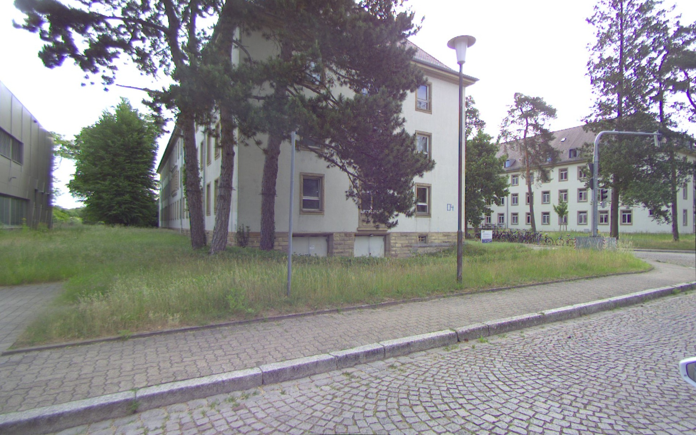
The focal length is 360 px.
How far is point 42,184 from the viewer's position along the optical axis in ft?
111

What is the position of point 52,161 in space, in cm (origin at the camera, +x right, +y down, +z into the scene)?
(-5955, -1128, 7132)

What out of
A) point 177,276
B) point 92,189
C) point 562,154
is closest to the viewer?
point 177,276

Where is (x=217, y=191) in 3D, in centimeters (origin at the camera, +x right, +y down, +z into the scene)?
(-478, -100, 1283)

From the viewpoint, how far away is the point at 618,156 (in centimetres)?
2899

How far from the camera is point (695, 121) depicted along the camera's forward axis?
2870 centimetres

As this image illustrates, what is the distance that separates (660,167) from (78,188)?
5810 centimetres

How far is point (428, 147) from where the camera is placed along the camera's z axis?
2495 centimetres

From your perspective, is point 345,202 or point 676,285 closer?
point 676,285

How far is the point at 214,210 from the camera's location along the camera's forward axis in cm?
1288

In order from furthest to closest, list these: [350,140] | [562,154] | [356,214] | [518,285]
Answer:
[562,154] → [356,214] → [350,140] → [518,285]

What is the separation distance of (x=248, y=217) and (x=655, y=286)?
634 inches

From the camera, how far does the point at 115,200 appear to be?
138 feet

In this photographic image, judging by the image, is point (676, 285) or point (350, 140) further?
point (350, 140)

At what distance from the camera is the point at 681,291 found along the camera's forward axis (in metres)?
8.81

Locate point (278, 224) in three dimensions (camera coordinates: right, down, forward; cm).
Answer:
(-389, 22, 1929)

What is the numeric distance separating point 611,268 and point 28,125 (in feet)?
131

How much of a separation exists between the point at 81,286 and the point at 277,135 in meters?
5.59

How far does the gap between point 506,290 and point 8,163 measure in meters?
32.2

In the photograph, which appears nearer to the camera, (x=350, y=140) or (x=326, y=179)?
(x=350, y=140)

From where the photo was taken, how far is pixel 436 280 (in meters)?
7.93

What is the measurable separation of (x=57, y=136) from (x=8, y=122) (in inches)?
2207

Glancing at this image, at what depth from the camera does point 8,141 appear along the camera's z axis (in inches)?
988
